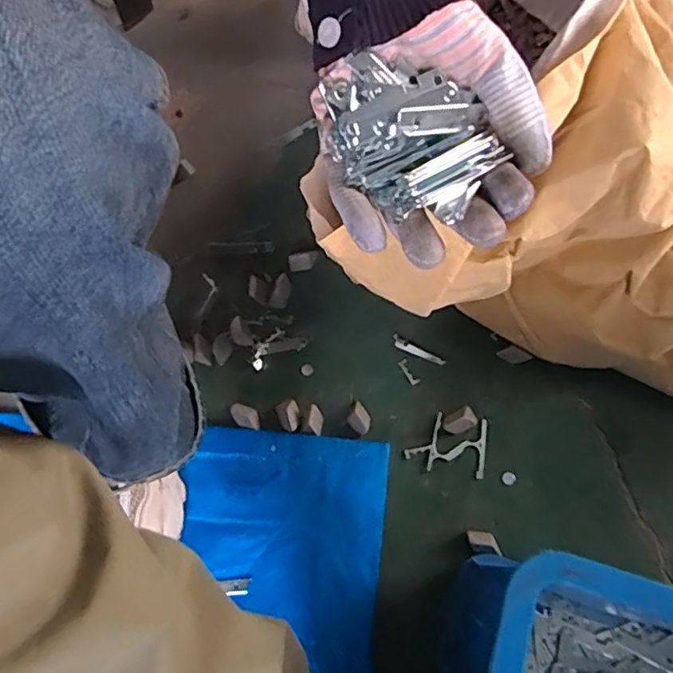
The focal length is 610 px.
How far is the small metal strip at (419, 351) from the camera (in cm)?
56.4
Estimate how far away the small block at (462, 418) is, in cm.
53.9
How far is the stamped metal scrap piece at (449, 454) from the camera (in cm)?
53.9
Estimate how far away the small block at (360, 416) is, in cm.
54.4
